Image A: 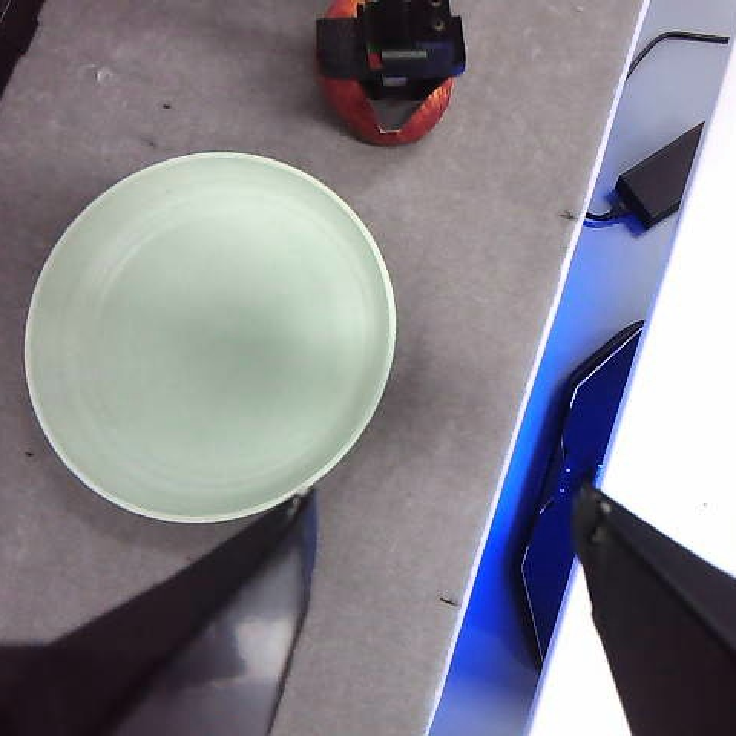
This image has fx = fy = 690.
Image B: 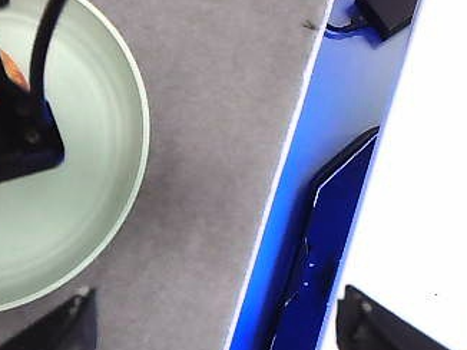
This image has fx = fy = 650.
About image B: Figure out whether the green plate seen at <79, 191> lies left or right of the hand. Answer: left
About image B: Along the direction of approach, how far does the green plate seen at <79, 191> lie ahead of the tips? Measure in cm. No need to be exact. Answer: approximately 24 centimetres
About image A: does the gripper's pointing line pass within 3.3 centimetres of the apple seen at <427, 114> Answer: no
